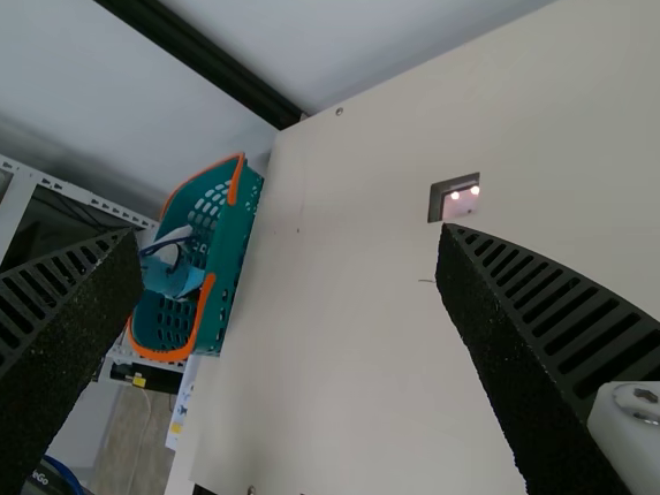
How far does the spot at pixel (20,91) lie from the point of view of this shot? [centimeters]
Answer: Estimated at 96.0 cm.
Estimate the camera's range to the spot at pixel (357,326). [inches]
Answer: The camera is 21.1 in from the spot at pixel (357,326).
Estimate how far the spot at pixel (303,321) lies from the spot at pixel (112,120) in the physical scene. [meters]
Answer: It comes to 0.718 m.
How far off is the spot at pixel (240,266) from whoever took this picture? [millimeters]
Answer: Its depth is about 758 mm.
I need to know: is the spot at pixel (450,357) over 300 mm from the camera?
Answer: Yes
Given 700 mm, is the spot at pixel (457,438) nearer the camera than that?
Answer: Yes
